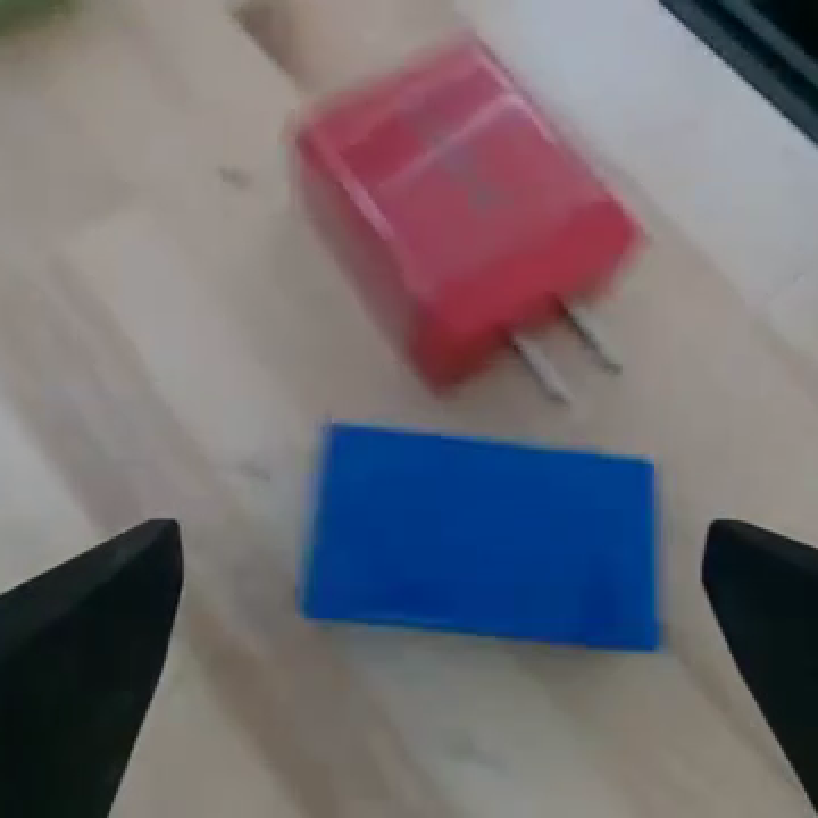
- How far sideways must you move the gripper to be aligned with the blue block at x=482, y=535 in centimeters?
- Right 0.8 centimetres.
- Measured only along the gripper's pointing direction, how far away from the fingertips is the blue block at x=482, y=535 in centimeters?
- 1.0 centimetres.
